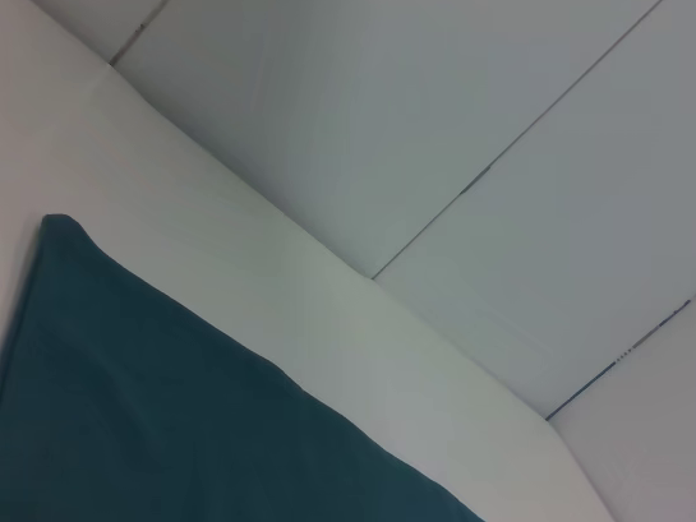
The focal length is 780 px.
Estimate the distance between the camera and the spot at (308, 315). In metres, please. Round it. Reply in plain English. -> 0.69 metres.
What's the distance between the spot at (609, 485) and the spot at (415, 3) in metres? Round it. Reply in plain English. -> I get 0.66 metres.
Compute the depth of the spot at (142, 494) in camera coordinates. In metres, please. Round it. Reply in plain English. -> Roughly 0.34 metres.
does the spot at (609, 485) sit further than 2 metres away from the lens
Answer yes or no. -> no
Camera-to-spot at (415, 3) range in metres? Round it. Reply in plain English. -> Its depth is about 0.83 metres.
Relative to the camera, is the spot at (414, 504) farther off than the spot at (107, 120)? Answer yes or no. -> no
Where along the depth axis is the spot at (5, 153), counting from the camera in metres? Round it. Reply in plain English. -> Close to 0.48 metres.
